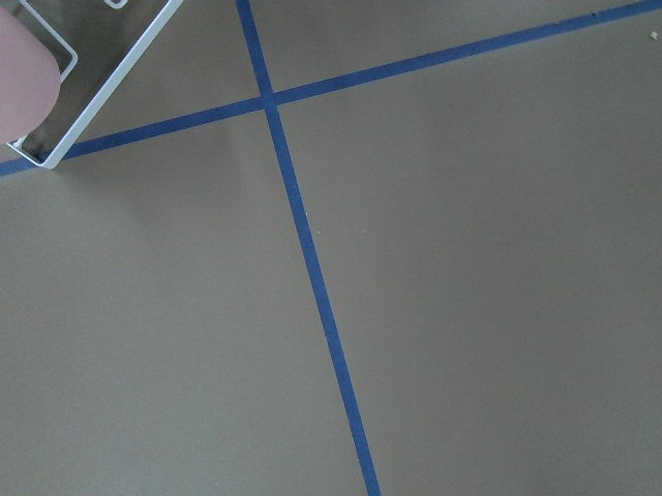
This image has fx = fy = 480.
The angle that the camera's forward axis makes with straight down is 3°.
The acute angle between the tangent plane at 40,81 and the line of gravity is 10°.
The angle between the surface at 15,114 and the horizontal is 76°.
